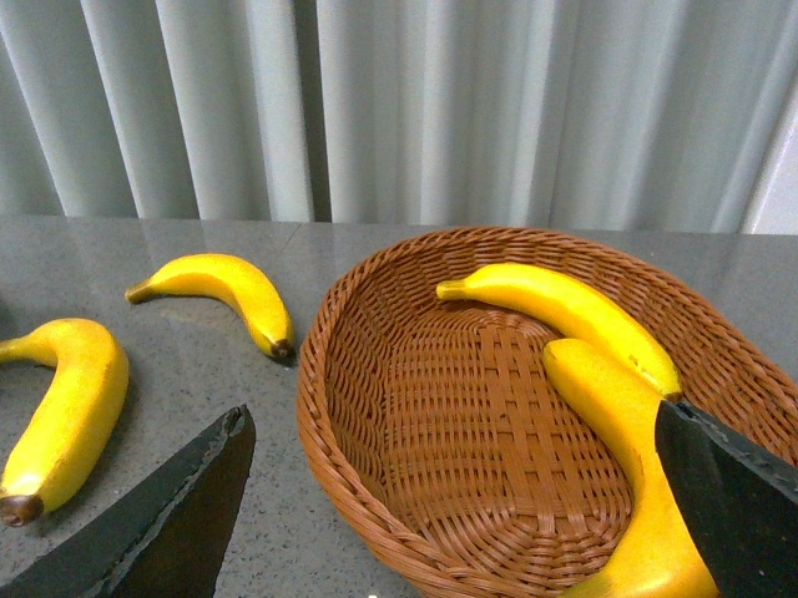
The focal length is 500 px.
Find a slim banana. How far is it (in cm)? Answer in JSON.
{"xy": [544, 293], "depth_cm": 37.9}
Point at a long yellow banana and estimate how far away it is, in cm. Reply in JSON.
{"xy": [54, 457], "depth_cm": 25.2}
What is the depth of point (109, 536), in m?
0.064
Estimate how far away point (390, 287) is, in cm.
38.6
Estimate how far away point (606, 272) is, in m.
0.388
